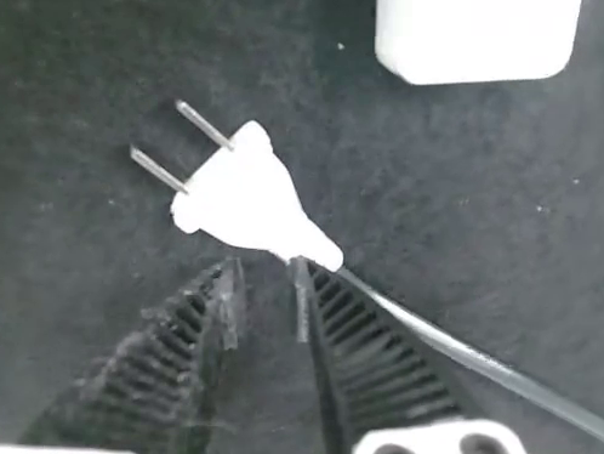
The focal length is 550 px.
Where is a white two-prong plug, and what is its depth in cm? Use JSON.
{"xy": [240, 198], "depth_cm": 11.4}
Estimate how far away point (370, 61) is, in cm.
10.9
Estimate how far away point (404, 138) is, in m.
0.117
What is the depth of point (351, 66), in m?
0.109
